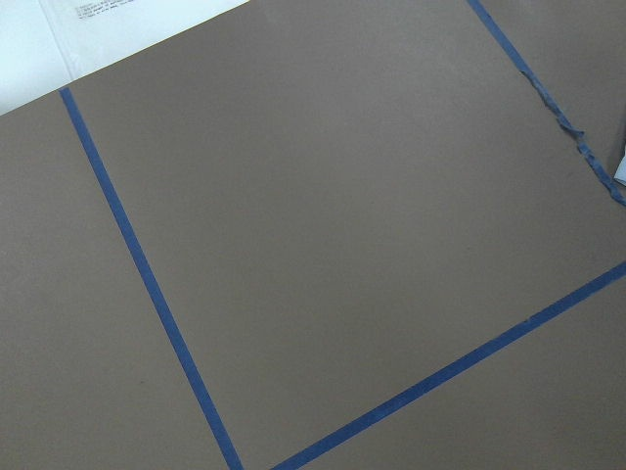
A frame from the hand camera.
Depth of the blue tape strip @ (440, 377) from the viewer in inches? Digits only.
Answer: 14.7
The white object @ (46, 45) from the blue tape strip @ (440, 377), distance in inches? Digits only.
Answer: 23.6
